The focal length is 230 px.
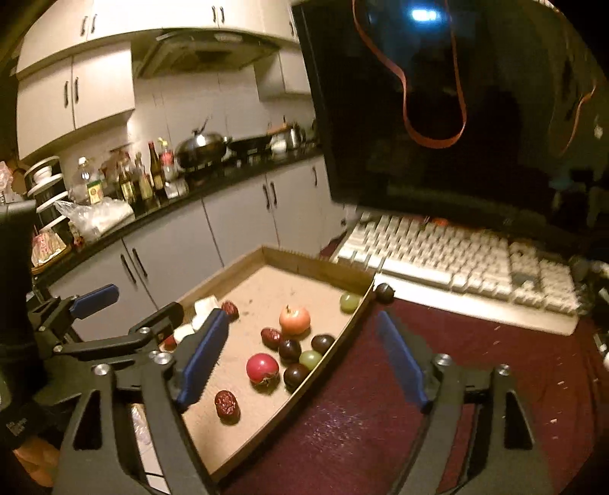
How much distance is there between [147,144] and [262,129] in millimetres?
909

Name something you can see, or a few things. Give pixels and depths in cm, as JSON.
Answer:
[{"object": "white keyboard", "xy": [457, 259], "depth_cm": 29.5}, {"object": "dark plum", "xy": [383, 293], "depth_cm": 29.0}, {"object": "small apple", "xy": [294, 320], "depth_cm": 24.9}, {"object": "dark red mat", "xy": [361, 406], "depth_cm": 17.8}, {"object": "red fruit", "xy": [262, 368], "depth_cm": 19.4}, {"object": "date", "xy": [227, 406], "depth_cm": 17.1}]

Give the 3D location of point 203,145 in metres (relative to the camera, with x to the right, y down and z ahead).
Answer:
(-0.490, -0.525, 1.006)

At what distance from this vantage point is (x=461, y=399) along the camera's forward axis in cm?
4.8

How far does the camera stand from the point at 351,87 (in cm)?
31.9

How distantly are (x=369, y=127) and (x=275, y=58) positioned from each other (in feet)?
5.031

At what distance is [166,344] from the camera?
9.76 inches

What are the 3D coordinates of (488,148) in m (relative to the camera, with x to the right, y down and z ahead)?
(0.286, -0.158, 0.249)

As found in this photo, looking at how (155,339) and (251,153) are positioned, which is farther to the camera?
(251,153)

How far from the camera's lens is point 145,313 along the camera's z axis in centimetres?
78.9

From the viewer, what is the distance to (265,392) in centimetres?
19.8

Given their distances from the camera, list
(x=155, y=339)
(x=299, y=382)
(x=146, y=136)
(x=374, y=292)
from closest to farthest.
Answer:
(x=155, y=339)
(x=299, y=382)
(x=374, y=292)
(x=146, y=136)

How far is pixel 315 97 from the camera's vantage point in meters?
0.366

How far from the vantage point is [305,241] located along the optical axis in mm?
1541

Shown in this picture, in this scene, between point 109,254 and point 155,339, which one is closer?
point 155,339

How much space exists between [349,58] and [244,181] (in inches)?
34.12

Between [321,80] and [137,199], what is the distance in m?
0.959

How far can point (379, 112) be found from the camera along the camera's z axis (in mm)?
324
